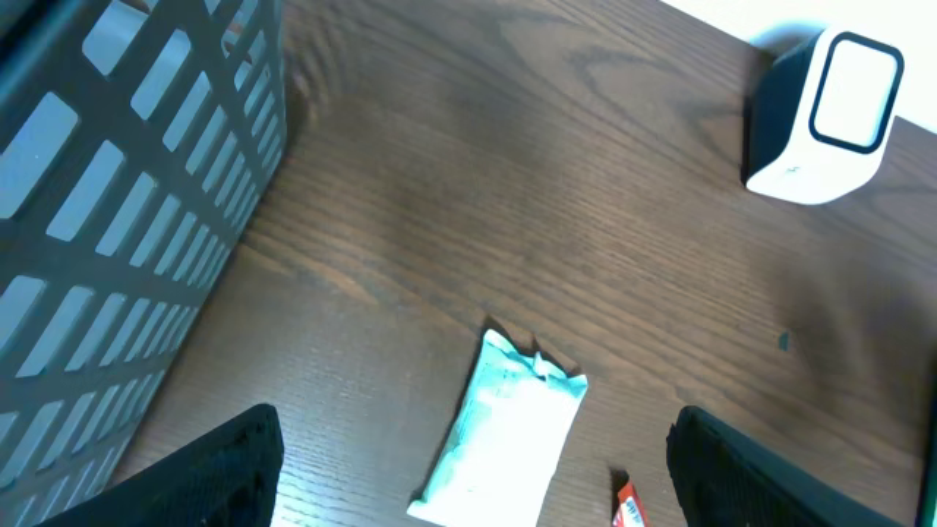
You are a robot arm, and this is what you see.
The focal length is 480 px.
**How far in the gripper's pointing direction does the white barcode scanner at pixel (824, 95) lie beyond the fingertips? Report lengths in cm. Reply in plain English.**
Something like 32.0 cm.

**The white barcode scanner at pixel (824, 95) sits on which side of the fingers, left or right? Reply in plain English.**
From what I can see, right.

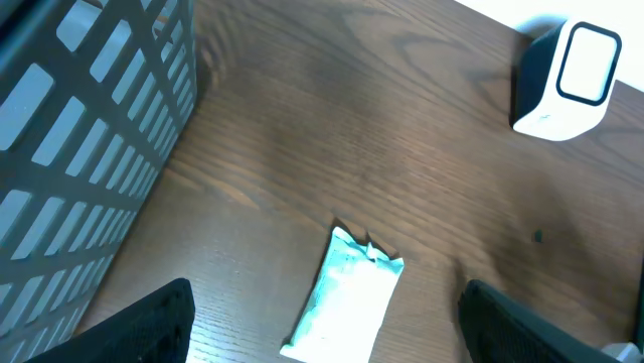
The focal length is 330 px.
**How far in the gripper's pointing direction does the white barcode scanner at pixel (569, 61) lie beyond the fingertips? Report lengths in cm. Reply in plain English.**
Something like 32.1 cm.

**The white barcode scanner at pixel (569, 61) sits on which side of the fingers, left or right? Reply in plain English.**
From what I can see, right.

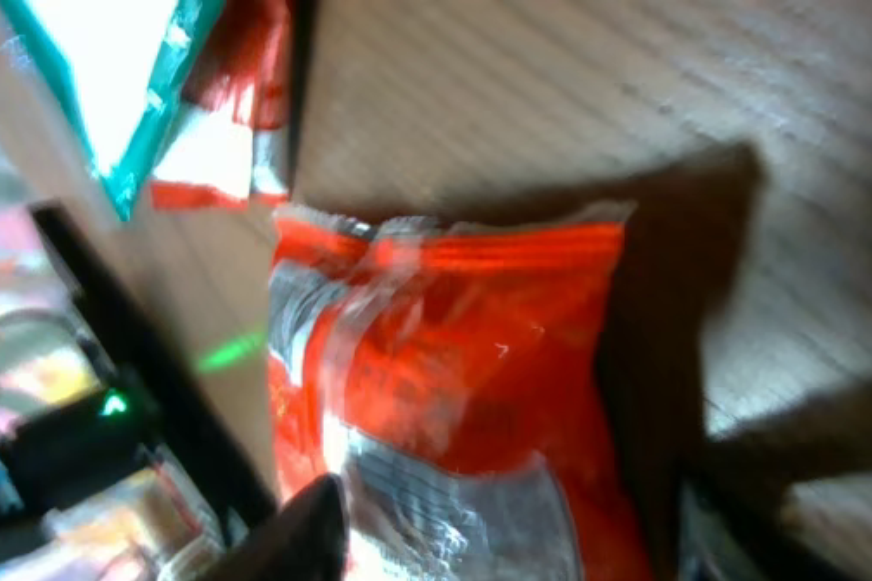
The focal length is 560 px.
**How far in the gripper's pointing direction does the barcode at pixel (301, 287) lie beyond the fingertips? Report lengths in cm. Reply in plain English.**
Something like 3.2 cm.

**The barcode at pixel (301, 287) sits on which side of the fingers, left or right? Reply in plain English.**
From what I can see, left.

